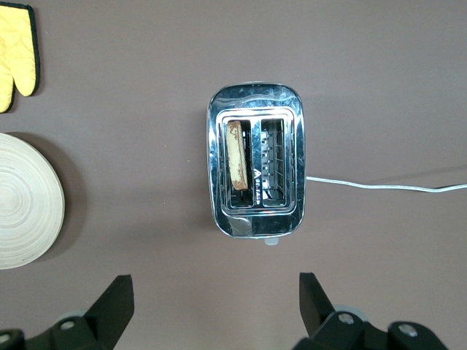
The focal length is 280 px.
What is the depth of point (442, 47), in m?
0.59
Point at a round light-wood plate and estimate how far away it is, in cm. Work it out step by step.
Pixel: (22, 200)
Opposite edges: (32, 146), (32, 260)
Apparent span = 260 − 146 = 114 px
Actual span ≈ 25.3 cm
Distance = focal length × actual span ÷ apparent span = 280 × 25.3 ÷ 114 = 62.1 cm
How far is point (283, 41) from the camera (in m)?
0.59
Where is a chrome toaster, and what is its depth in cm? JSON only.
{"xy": [255, 98], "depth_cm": 42.7}
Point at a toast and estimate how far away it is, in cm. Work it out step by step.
Pixel: (236, 154)
Opposite edges: (232, 122), (239, 189)
Apparent span = √((239 − 232)² + (189 − 122)²) = 67 px
Actual span ≈ 10.0 cm
Distance = focal length × actual span ÷ apparent span = 280 × 10.0 ÷ 67 = 41.8 cm
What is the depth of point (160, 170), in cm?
62.9
